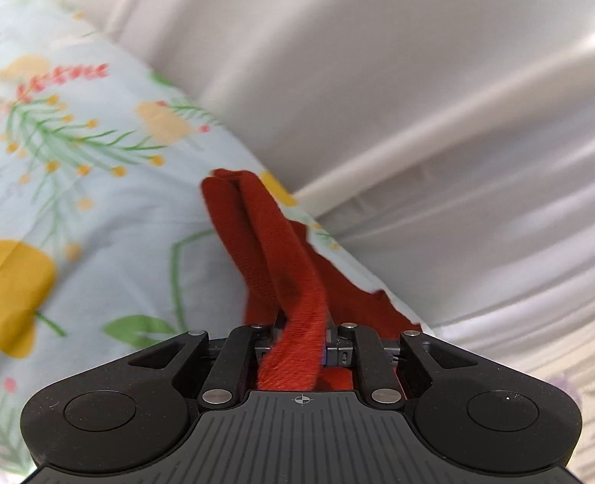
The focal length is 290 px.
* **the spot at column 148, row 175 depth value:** 227 mm
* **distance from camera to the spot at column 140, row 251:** 197 mm
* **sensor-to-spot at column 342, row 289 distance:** 341 mm
